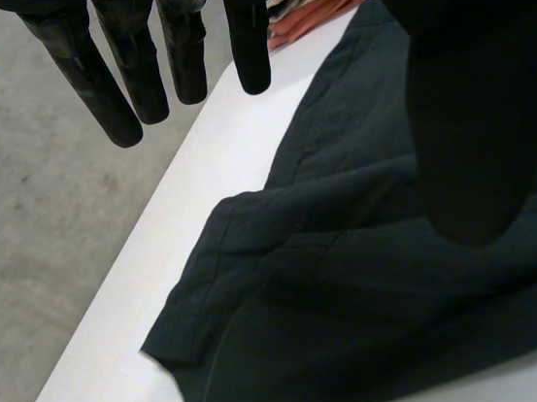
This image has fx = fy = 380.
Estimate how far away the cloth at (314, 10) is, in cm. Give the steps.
Real size ≈ 3.5 cm
Opposite edges: (310, 2), (323, 24)
Size in pixels = √((323 - 310)² + (24 - 2)²) = 26 px
Distance from the camera = focal length · real size / size in pixels = 380 · 3.5 / 26 = 51.2 cm
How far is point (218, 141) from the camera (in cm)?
58.5
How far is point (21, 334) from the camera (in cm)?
47.9
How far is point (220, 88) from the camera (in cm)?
77.1
